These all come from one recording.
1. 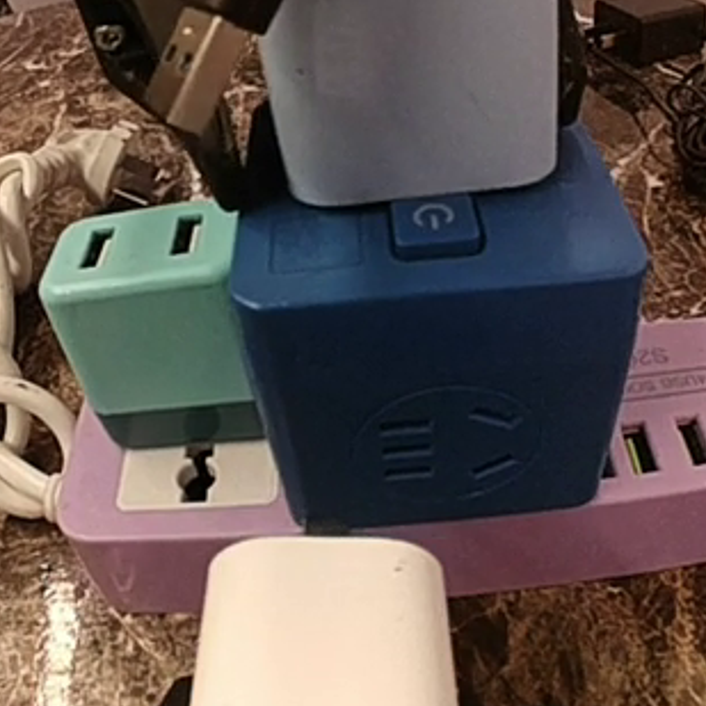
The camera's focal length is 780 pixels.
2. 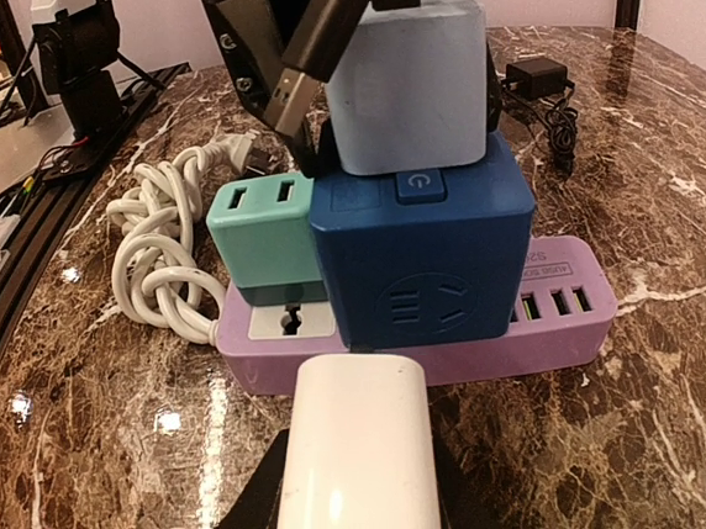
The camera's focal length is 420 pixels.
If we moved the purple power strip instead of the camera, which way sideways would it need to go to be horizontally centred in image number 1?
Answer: Left
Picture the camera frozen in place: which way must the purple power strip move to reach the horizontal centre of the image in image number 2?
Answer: Left
